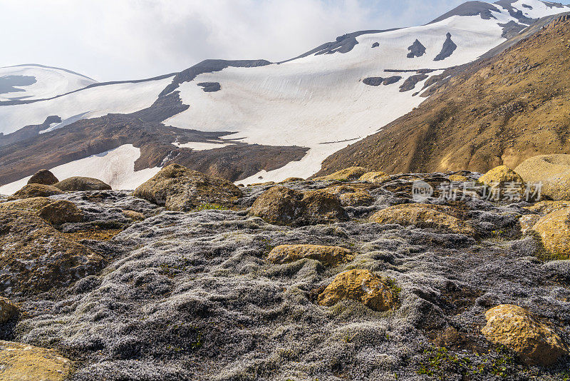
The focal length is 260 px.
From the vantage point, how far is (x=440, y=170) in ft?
118

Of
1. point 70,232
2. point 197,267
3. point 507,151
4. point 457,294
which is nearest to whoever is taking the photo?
point 457,294

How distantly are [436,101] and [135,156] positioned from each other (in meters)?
80.6

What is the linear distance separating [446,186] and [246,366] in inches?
679

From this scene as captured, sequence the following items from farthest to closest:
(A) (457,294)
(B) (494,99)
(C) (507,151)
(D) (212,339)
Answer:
(B) (494,99), (C) (507,151), (A) (457,294), (D) (212,339)

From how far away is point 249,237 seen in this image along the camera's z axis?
10.4 metres

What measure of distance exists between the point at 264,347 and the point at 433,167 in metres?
40.0

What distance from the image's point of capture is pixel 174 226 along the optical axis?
11.9 metres

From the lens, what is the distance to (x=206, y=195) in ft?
51.4

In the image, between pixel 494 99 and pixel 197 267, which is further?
pixel 494 99

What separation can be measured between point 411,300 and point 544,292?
378cm

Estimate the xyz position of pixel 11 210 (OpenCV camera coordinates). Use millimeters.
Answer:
(-9992, 741, 9578)

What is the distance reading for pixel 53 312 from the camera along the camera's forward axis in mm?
6531

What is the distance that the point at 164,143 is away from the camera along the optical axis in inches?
3120

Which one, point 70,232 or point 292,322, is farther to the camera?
point 70,232

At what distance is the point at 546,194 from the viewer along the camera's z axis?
48.0ft

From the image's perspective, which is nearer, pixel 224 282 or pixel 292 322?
pixel 292 322

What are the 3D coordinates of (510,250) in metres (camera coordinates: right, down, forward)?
(7.92, 2.12, 9.23)

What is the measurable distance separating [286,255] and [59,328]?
5955 mm

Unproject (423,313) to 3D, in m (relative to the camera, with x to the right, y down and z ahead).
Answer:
(3.17, 2.81, 6.00)

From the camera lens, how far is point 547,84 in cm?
3684

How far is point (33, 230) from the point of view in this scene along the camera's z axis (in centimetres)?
889

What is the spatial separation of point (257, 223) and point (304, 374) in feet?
25.3
